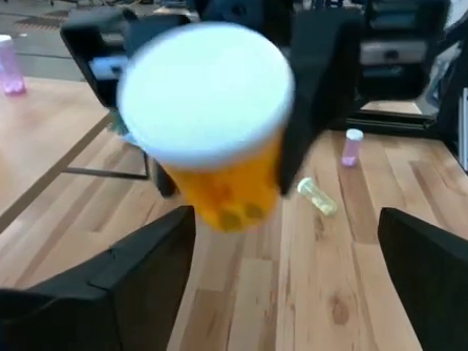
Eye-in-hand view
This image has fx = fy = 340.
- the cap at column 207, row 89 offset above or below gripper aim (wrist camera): 4.3 centimetres up
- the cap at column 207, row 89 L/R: left
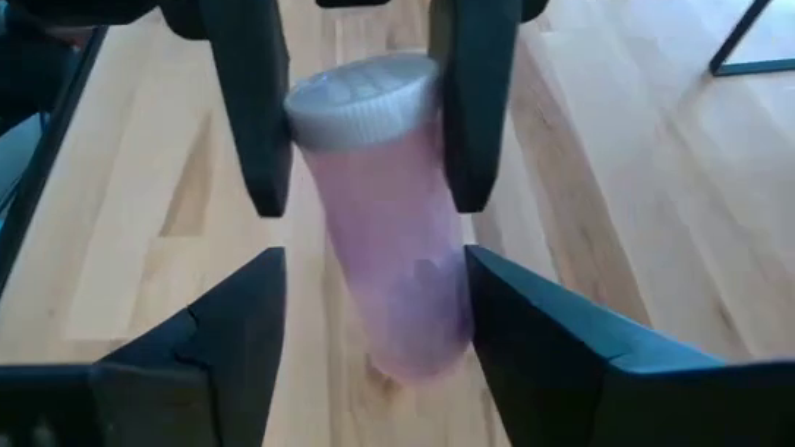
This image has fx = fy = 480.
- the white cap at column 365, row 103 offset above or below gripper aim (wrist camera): 4.1 centimetres up
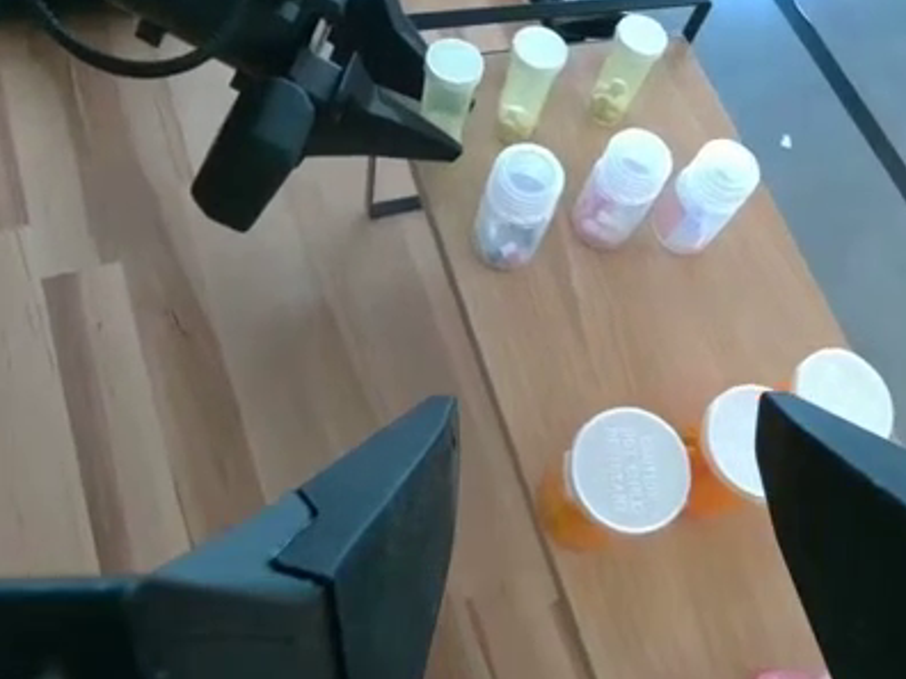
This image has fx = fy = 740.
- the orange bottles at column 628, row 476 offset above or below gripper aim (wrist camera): 10.0 centimetres down
